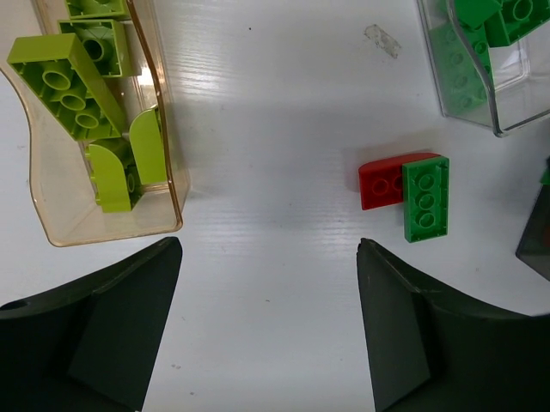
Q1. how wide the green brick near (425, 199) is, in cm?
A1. roughly 3.6 centimeters

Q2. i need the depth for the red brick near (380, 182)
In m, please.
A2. The camera is 0.255 meters from the red brick near (380, 182).

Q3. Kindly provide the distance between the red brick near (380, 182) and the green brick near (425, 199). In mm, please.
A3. approx 38 millimeters

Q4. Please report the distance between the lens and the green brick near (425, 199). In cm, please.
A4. The camera is 25.7 centimeters from the green brick near (425, 199).

